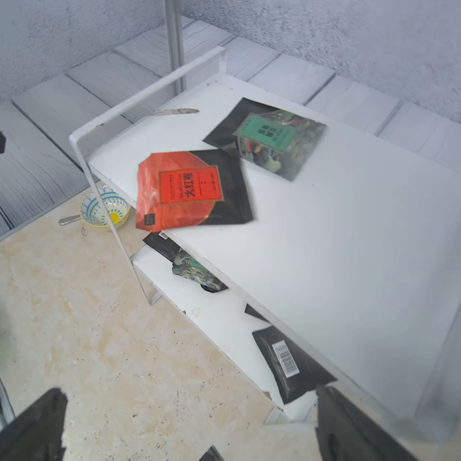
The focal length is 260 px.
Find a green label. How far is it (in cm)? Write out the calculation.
Pixel: (263, 130)
Edge pixels: (243, 123), (291, 140)
Apparent size = sqrt((291 - 243)^2 + (140 - 123)^2) = 51 px
True size ≈ 4.7 cm
Distance = focal length * true size / apparent size = 260 * 4.7 / 51 = 24.0 cm
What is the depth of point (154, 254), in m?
0.39
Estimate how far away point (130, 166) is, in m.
0.23
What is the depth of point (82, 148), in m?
0.23
